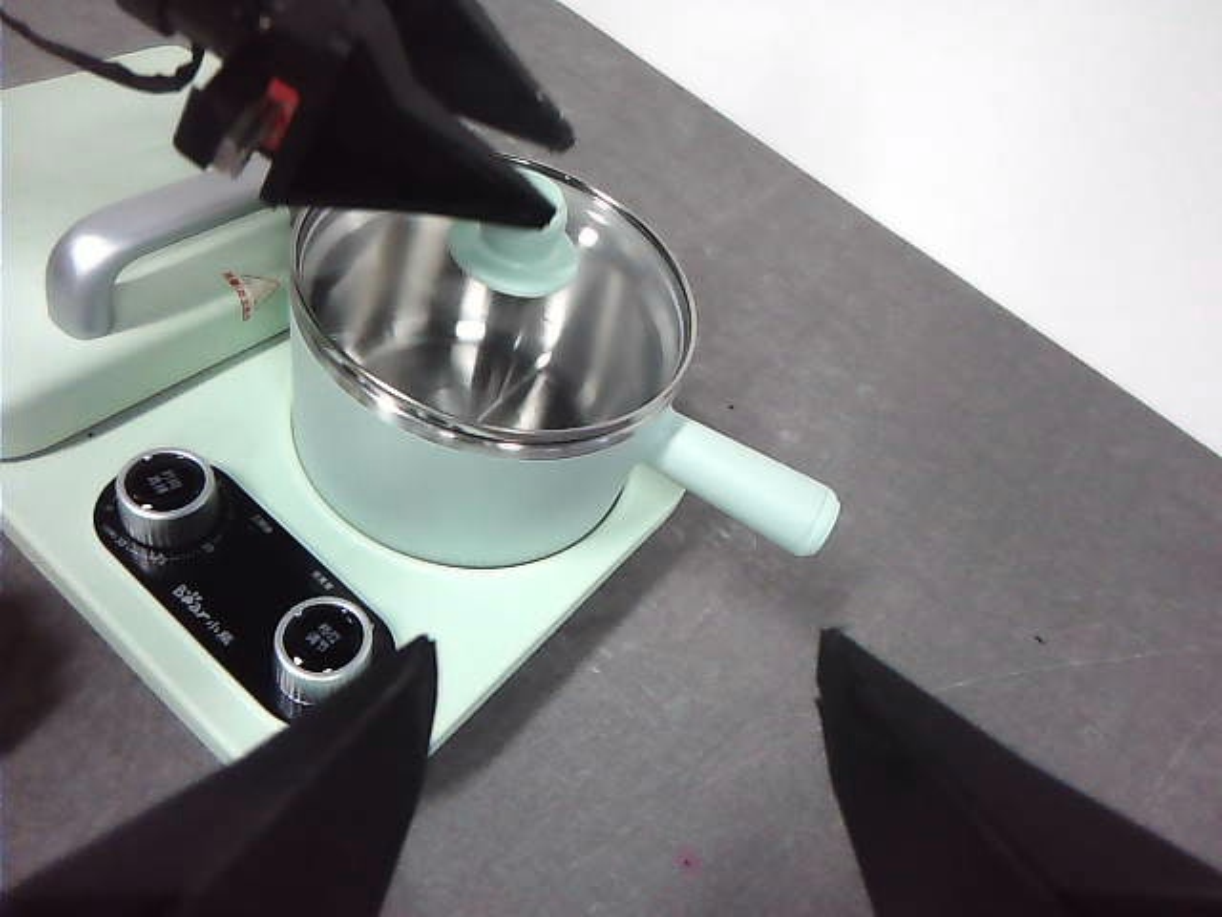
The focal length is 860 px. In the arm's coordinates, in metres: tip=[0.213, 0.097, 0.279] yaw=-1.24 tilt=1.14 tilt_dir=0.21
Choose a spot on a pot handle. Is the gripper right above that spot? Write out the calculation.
Pot handle: at (749, 486)
Spot straight below the gripper: below the image
Offset right in the image ≈ 0.087 m
Offset up in the image ≈ 0.170 m
Image right, in the arm's axes = (cos(yaw), sin(yaw)) = (cos(-1.24), sin(-1.24)) = (0.325, -0.946)
Image up, in the arm's axes = (-sin(yaw), cos(yaw)) = (0.946, 0.325)
Move = offset right × image right + offset up × image up = 0.087 × (0.325, -0.946) + 0.170 × (0.946, 0.325) = (0.189, -0.027) m
Goal = tip + move = (0.213, 0.097) + (0.189, -0.027) = (0.402, 0.070) m
Distance to move = √(0.189² + (-0.027)²) = 0.191 m
Lined up (within 0.02 m)? 0.191 ≥ 0.02, so no
